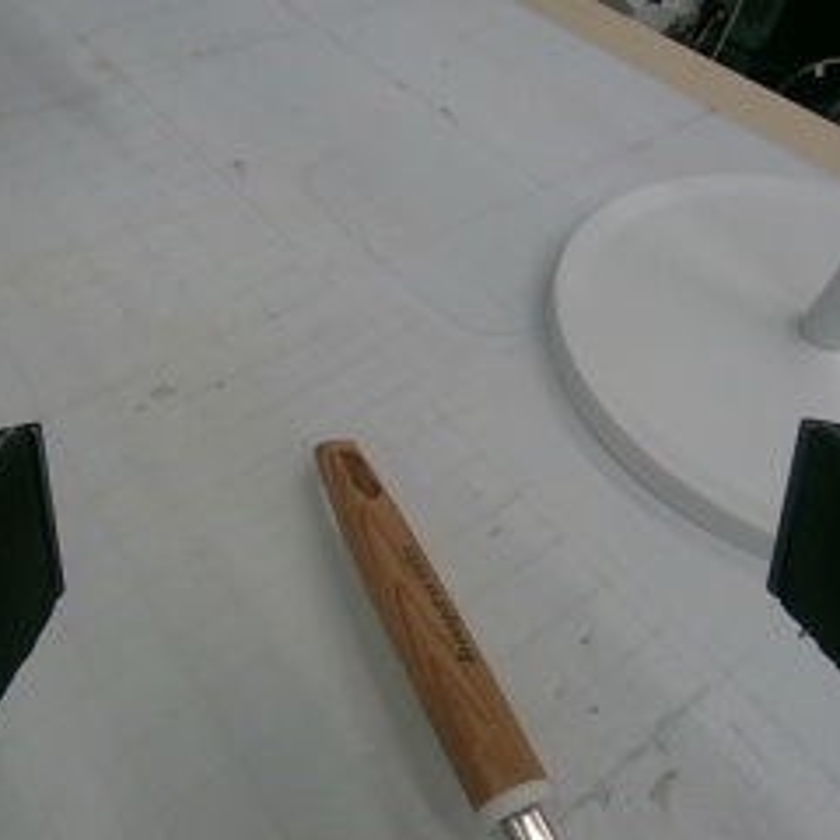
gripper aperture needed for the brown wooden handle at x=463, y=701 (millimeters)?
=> 19 millimeters
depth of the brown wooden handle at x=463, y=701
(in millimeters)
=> 187 millimeters
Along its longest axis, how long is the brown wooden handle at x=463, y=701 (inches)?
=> 4.4 inches
